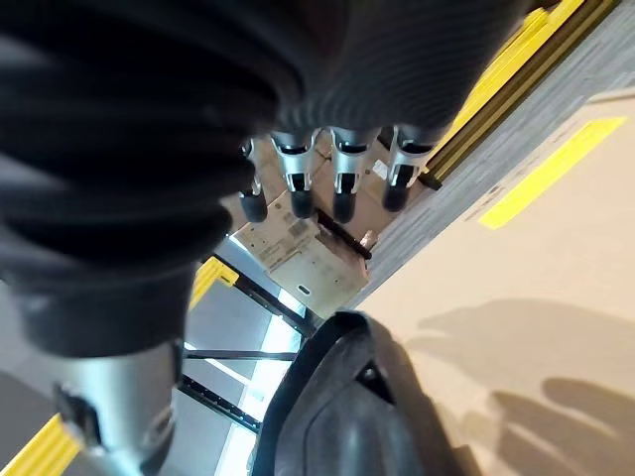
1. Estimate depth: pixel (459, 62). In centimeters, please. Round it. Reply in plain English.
Pixel (459, 62) lies at roughly 7 cm from the camera.
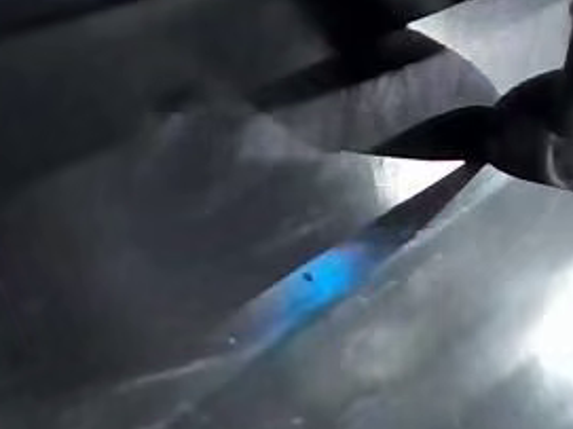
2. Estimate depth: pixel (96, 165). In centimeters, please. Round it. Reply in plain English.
Pixel (96, 165) lies at roughly 8 cm from the camera.
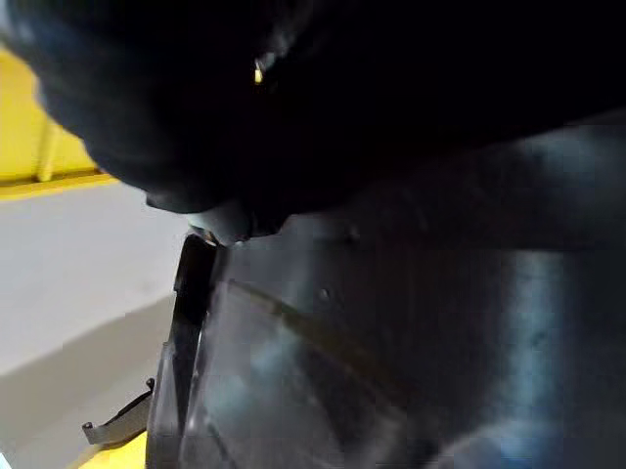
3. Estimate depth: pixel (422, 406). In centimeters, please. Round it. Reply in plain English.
Pixel (422, 406) lies at roughly 9 cm from the camera.
